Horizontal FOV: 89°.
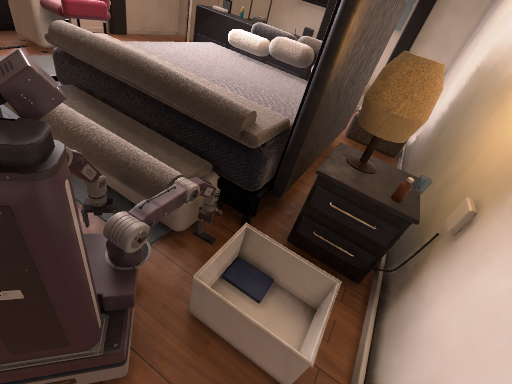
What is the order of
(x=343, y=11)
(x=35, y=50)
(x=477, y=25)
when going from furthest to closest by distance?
(x=477, y=25) → (x=35, y=50) → (x=343, y=11)

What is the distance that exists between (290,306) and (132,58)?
1592 mm

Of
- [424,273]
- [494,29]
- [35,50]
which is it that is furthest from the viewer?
[35,50]

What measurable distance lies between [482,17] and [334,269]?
418.3 cm

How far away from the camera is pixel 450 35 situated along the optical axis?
3.649 m

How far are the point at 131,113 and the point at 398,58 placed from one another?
159.5 centimetres

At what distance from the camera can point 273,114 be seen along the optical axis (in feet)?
5.341

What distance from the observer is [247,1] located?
15.663 ft

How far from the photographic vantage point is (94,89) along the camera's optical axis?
183.6 cm

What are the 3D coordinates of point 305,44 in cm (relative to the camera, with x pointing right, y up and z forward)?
(52.6, 156.7, 275.4)

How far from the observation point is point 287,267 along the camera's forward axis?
1.291m

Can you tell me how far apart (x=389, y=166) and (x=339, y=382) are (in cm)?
117.5

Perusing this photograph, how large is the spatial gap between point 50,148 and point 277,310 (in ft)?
3.793

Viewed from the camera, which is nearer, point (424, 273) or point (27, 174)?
point (27, 174)

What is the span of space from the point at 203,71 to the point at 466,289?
219.6cm

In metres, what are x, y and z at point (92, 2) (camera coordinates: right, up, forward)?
(-1.819, 2.108, 2.884)

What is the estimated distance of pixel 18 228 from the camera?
17.08 inches

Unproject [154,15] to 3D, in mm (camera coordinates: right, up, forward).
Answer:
(-2001, 3480, 5111)

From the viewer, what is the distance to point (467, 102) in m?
1.974

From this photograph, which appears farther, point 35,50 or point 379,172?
point 35,50

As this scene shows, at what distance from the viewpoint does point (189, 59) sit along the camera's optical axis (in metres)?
2.361

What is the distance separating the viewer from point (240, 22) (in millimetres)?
4072

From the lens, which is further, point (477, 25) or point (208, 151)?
point (477, 25)
